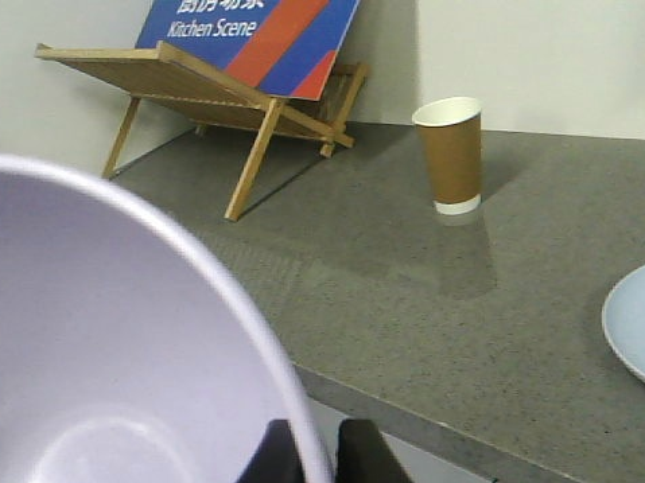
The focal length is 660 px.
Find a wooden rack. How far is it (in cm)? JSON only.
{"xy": [204, 88], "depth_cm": 102.7}
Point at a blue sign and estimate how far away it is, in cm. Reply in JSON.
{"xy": [252, 26], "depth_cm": 110.7}
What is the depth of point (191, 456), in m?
0.157
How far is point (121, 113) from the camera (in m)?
1.387
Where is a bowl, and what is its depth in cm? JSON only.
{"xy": [57, 429], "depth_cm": 16.4}
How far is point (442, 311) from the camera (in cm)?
72.0
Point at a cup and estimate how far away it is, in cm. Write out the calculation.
Location: (453, 154)
Edges: (447, 98), (447, 215)
Apparent size = 215 − 98 = 117 px
Physical size ≈ 15.3 cm
Depth = focal length × physical size ÷ apparent size = 660 × 15.3 ÷ 117 = 86.3 cm
